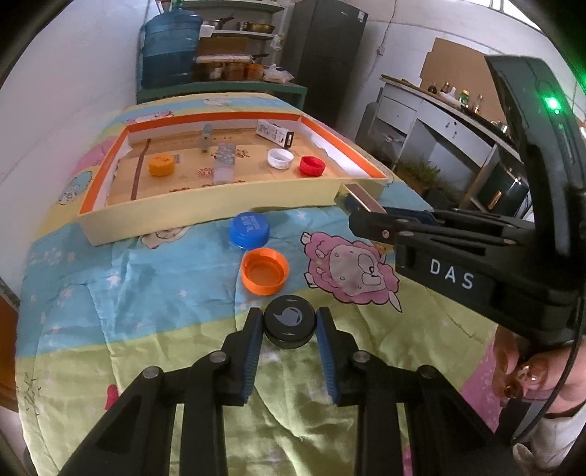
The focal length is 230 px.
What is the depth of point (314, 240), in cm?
18.2
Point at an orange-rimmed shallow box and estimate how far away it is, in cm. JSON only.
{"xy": [182, 199], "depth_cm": 14.3}
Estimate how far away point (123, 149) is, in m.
0.217
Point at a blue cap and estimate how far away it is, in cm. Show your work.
Location: (249, 227)
Edges: (229, 231), (269, 231)
Size in pixels = 269 − 229 = 40 px
True size ≈ 2.9 cm
Distance from the camera = focal length × true size ÷ size in pixels = 230 × 2.9 ÷ 40 = 16.7 cm
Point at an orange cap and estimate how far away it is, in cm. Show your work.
Location: (265, 268)
Edges: (241, 271), (288, 271)
Size in pixels = 288 − 241 = 47 px
True size ≈ 3.0 cm
Distance from the camera = focal length × true size ÷ size in pixels = 230 × 3.0 ÷ 47 = 14.7 cm
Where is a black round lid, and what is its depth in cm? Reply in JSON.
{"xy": [289, 318], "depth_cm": 11.7}
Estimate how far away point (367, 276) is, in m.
0.167
